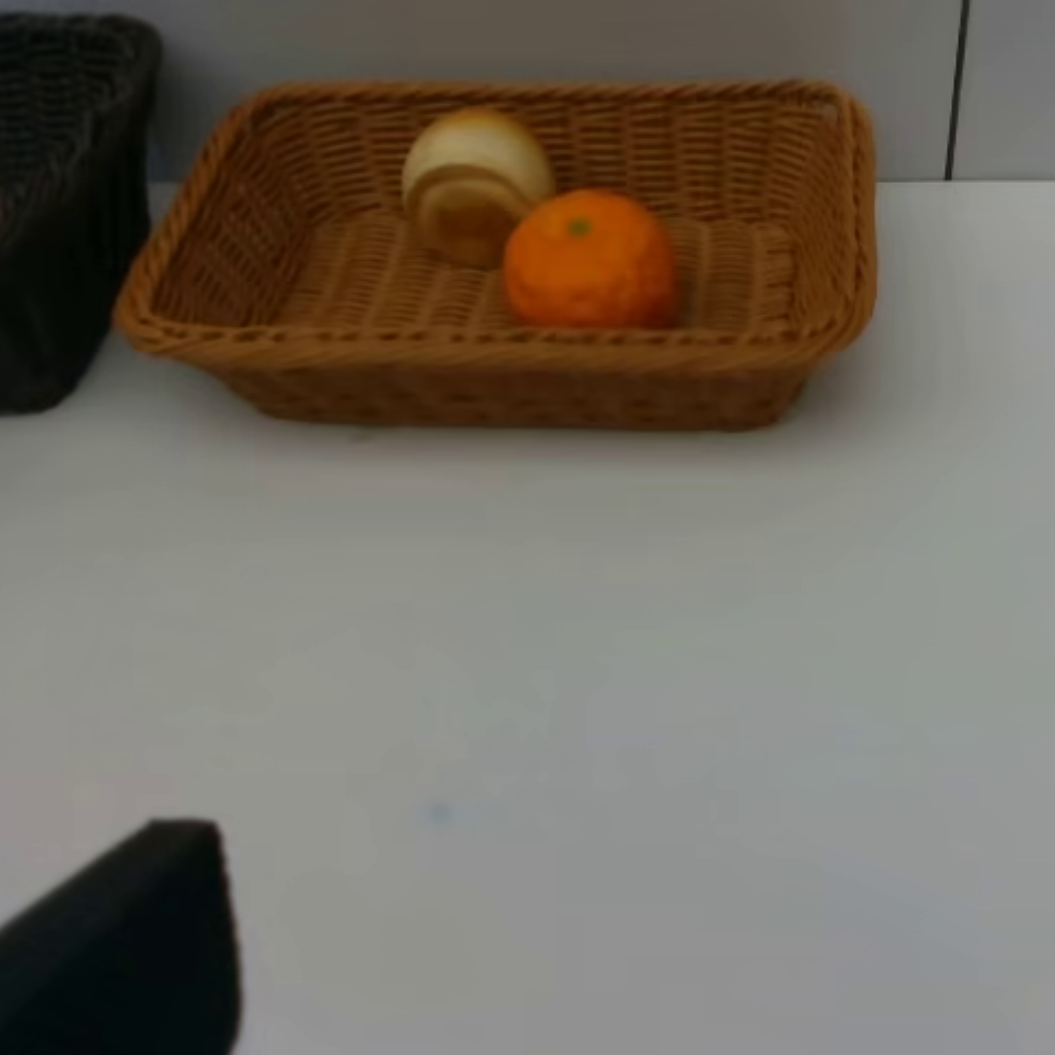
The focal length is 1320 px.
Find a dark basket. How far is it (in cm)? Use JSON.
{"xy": [60, 220], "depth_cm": 52.7}
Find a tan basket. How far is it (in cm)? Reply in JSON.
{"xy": [502, 394], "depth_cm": 52.1}
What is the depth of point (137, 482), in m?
0.540
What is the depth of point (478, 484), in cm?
53.1
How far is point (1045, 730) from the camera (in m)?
0.436
